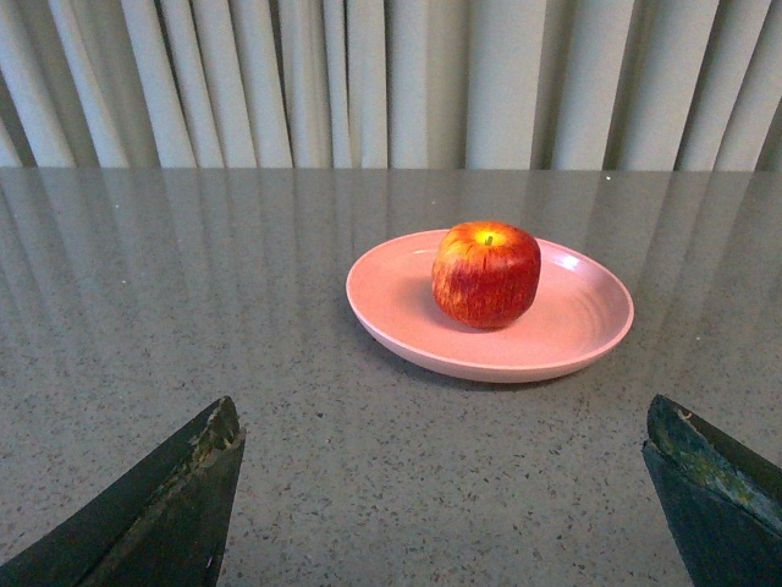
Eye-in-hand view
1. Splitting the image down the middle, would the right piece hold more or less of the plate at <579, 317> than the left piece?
more
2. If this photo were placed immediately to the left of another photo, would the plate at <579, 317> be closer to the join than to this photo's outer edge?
yes
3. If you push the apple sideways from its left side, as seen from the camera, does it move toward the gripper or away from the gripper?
away from the gripper
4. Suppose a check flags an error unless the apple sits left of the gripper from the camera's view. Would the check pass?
no
